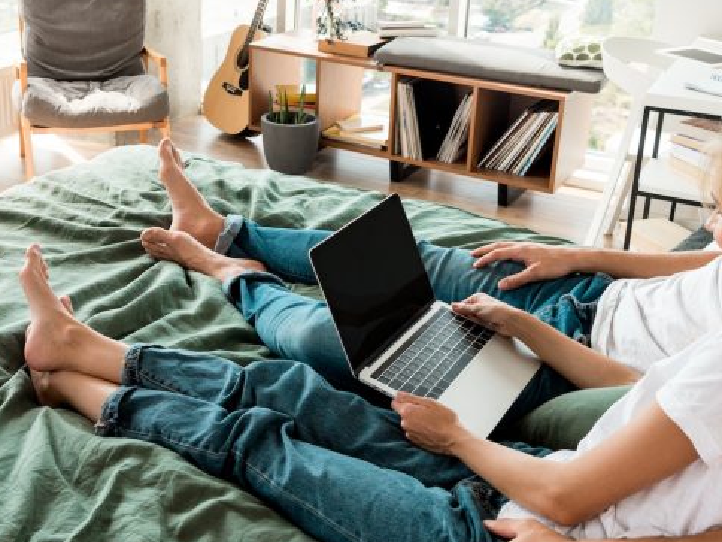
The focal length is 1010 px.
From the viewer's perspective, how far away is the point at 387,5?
471cm

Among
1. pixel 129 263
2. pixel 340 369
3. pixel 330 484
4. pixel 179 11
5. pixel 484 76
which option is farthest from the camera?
pixel 179 11

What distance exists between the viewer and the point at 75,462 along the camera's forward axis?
1484mm

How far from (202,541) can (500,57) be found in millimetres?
3043

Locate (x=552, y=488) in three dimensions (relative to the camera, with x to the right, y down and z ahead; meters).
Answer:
(0.24, 0.27, 1.30)

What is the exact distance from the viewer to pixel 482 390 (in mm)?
1714

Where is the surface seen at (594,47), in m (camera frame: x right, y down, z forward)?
(0.91, -0.88, 3.99)

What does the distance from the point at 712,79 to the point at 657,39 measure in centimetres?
126

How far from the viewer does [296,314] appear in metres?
1.85

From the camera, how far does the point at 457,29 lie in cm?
462

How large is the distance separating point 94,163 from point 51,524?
145 centimetres

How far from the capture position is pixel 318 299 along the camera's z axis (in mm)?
2024

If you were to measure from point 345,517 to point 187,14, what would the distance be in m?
3.84

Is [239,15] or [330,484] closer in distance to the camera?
[330,484]

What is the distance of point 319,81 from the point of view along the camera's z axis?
4385 millimetres

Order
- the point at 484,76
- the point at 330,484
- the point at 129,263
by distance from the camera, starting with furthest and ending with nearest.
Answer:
the point at 484,76 > the point at 129,263 > the point at 330,484

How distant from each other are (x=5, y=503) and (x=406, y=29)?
336 centimetres

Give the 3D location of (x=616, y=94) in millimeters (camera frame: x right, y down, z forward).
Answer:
(1096, -761, 4414)

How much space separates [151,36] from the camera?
4.84 metres

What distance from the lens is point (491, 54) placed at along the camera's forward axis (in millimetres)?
4077

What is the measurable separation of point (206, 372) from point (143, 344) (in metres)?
0.18

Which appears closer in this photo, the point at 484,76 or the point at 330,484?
the point at 330,484
